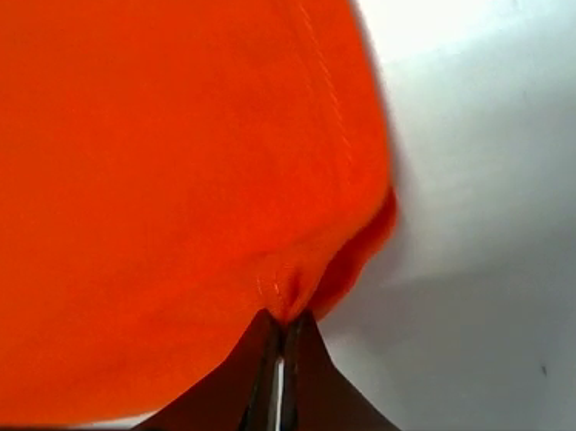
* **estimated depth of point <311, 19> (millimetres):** 156
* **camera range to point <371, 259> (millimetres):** 167
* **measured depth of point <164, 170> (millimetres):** 180
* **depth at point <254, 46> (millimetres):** 162
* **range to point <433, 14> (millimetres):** 147
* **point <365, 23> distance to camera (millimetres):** 153
